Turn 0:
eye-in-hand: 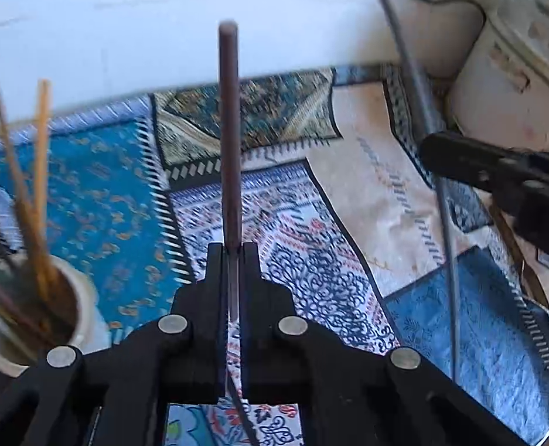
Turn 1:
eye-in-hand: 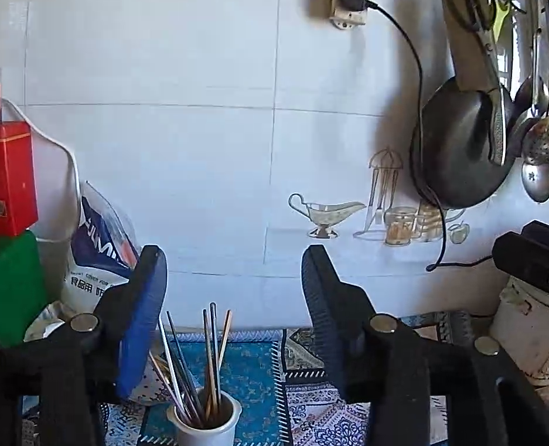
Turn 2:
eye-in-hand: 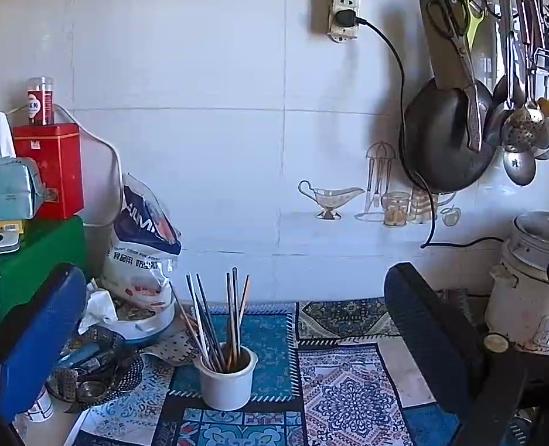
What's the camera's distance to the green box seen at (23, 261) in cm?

48 centimeters.

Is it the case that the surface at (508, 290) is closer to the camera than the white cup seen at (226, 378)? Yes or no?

No.

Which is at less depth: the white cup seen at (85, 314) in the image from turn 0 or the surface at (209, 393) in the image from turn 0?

The surface at (209, 393) in the image from turn 0.

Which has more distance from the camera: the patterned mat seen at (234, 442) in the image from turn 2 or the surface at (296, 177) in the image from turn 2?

The surface at (296, 177) in the image from turn 2.

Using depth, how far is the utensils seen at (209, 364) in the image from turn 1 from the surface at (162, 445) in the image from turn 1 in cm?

17 centimeters.

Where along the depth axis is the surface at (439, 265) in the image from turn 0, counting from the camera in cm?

41 centimeters.

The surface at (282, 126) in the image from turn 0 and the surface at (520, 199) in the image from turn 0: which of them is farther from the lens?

The surface at (282, 126) in the image from turn 0.

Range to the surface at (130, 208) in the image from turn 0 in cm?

36 centimeters.

